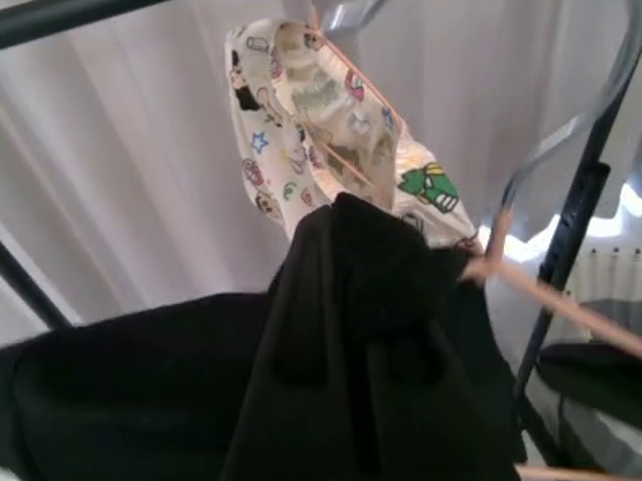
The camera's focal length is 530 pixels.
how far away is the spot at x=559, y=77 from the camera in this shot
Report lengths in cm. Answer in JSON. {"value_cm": 109.1}
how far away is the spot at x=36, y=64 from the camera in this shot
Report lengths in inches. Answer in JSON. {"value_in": 31.8}
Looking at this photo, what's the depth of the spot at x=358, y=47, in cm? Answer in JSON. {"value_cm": 92.6}
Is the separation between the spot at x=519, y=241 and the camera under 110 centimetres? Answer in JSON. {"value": false}
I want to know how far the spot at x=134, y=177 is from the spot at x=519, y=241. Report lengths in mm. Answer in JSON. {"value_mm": 998}
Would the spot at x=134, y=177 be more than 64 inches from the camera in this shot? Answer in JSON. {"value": false}
